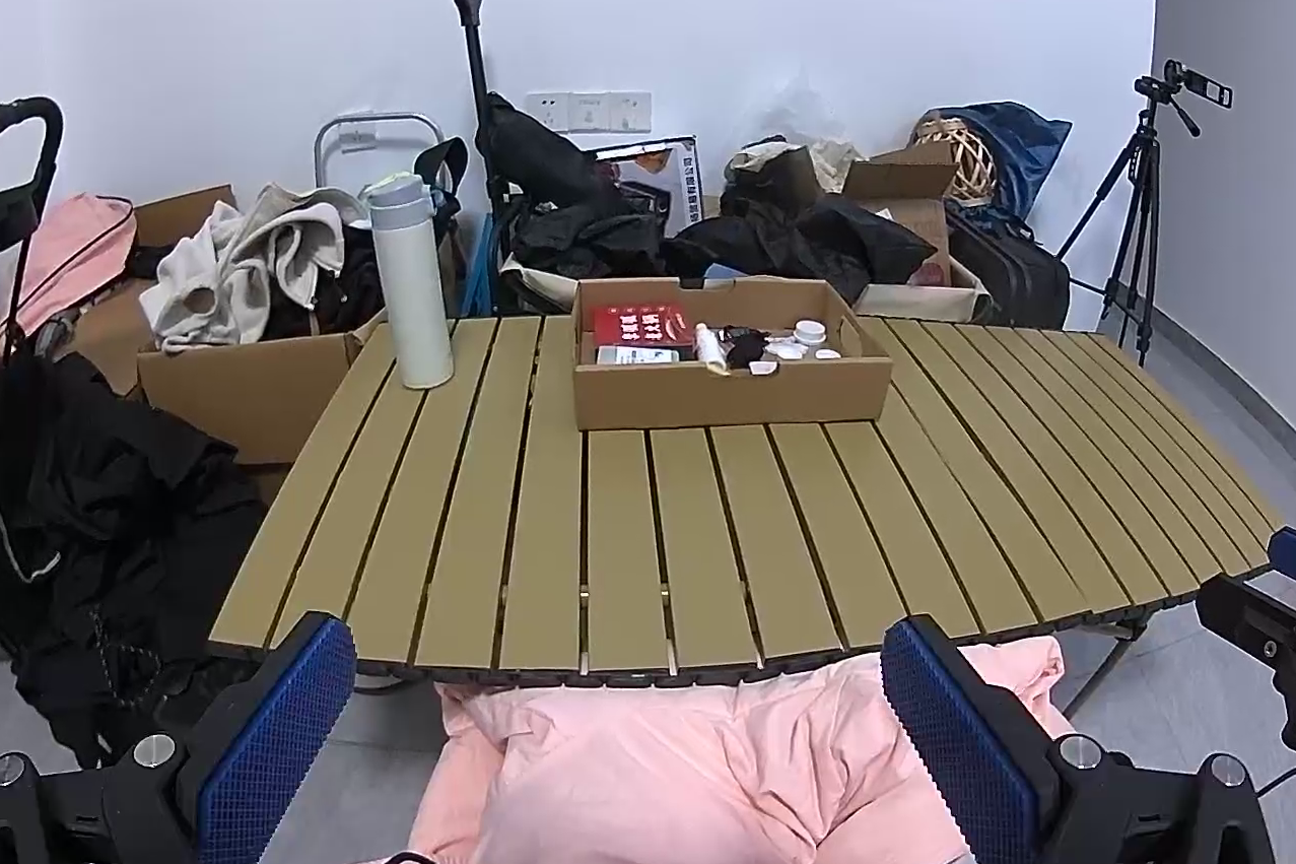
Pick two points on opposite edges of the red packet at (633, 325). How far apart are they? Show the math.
Real size ≈ 10.6 cm
Opposite edges: (593, 325), (690, 325)
Size in the image = 690 − 593 = 97 px
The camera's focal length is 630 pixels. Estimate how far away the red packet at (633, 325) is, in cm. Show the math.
Depth = focal length × real size ÷ size in the image = 630 × 10.6 ÷ 97 = 68.8 cm
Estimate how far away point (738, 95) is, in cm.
109.9
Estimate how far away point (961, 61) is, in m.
1.016
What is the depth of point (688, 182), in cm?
112.5
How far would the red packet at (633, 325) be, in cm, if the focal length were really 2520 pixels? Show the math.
Depth = focal length × real size ÷ size in the image = 2520 × 10.6 ÷ 97 = 275.4 cm
